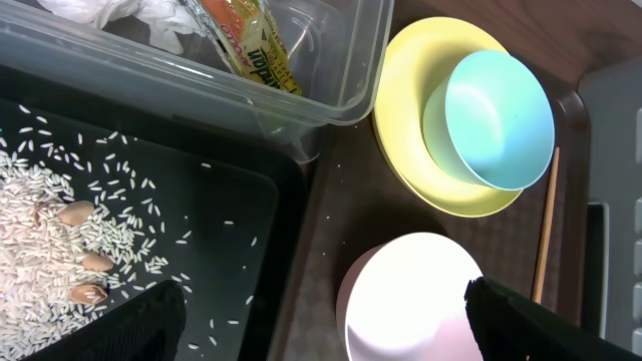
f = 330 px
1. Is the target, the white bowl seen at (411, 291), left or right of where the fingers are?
Should be right.
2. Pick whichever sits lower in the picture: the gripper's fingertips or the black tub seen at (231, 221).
In the picture, the gripper's fingertips appear lower than the black tub seen at (231, 221).
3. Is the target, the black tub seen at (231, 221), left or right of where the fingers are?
Should be left.
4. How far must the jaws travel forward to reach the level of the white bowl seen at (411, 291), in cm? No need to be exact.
Approx. 13 cm.
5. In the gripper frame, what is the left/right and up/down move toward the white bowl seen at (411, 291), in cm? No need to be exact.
The gripper should go 7 cm right and 13 cm down.
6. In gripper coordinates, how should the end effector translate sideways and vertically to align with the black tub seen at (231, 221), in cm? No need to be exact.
To line the gripper up with the black tub seen at (231, 221) in its own frame, it should move 7 cm left and 6 cm down.
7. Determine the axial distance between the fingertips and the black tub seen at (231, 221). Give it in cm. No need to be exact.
Estimated 12 cm.
